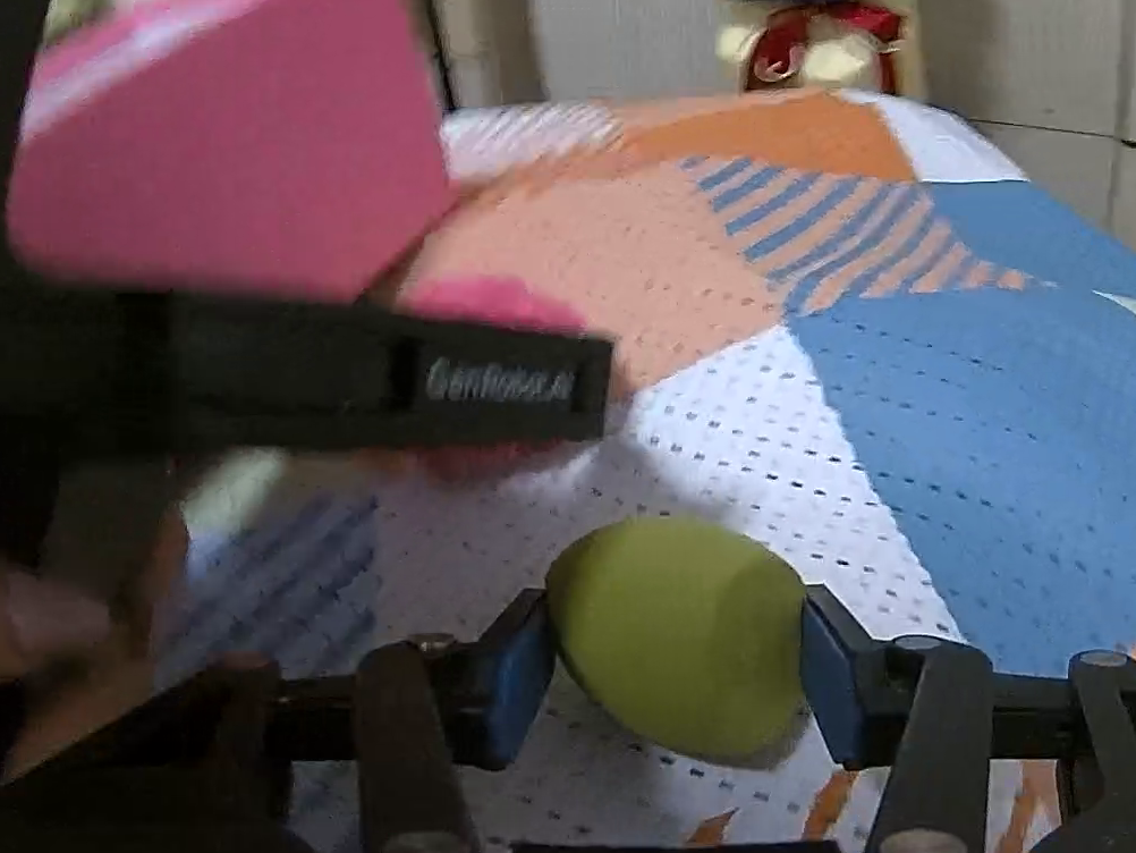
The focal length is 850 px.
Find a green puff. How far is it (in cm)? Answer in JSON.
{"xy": [675, 617], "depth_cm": 12.3}
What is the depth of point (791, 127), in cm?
39.3
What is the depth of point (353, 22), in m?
0.246
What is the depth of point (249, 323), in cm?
9.2
